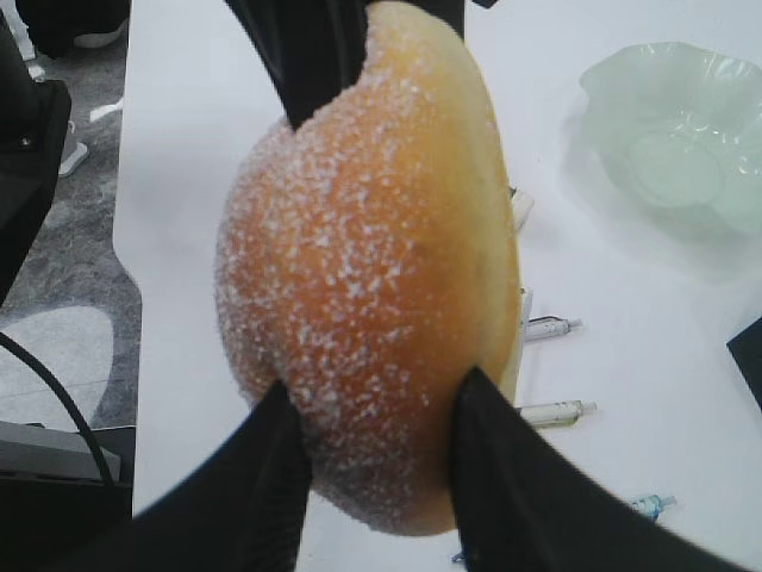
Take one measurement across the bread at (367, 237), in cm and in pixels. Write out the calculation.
True size ≈ 9.1 cm
Opposite edges: (367, 47), (367, 522)
Size in the image = 522 - 47 = 475 px
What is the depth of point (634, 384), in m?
0.427
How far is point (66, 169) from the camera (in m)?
1.446
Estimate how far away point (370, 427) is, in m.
0.101
